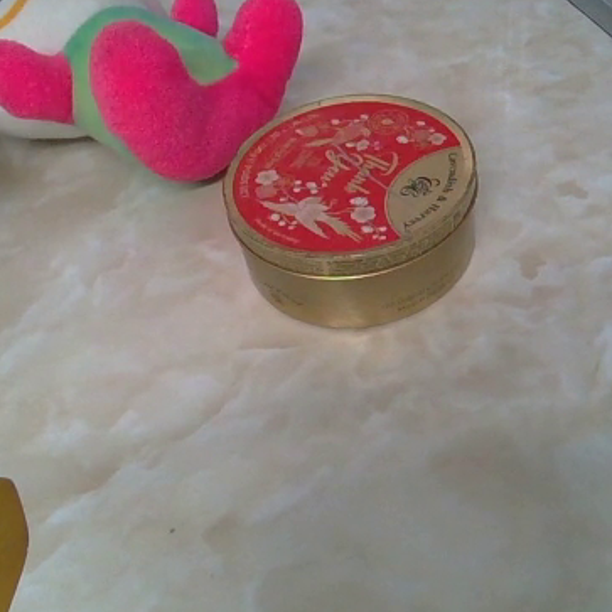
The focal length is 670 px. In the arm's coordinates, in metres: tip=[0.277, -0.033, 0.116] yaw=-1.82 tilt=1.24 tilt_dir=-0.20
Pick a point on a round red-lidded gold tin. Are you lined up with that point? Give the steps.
Round red-lidded gold tin: at (351, 208)
Where the gripper would land if lowered straight down: below the image
Offset right in the image ≈ -0.008 m
Offset up in the image ≈ 0.142 m
Image right, in the arm's axes = (cos(yaw), sin(yaw)) = (cos(-1.82), sin(-1.82)) = (-0.247, -0.969)
Image up, in the arm's axes = (-sin(yaw), cos(yaw)) = (0.969, -0.247)
Move = offset right × image right + offset up × image up = -0.008 × (-0.247, -0.969) + 0.142 × (0.969, -0.247) = (0.140, -0.027) m
New position = tip + move = (0.277, -0.033) + (0.140, -0.027) = (0.417, -0.060) m
Length of the move = √(0.140² + (-0.027)²) = 0.143 m
Lined up (within 0.02 m)? 0.143 ≥ 0.02, so no
